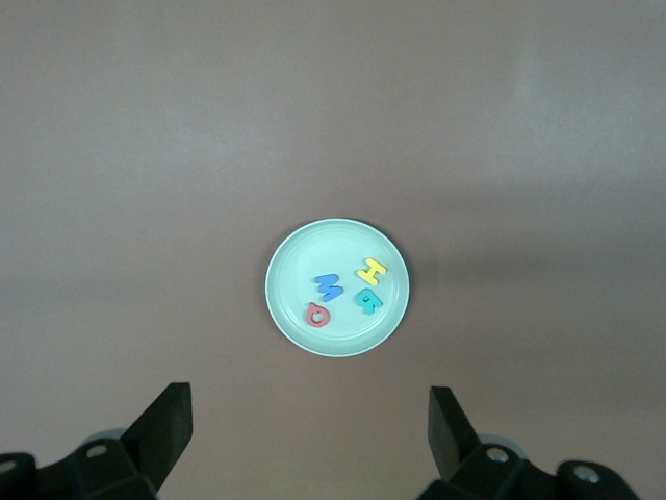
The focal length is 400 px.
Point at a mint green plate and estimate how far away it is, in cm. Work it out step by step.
Location: (327, 247)
Opposite edges: (265, 288), (408, 288)
Size in the image = 408 - 265 = 143 px
True size ≈ 19.9 cm
Depth = focal length × true size / size in the image = 400 × 19.9 / 143 = 55.7 cm
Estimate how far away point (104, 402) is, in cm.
62.4
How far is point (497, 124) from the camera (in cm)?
54.0
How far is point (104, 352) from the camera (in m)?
0.607
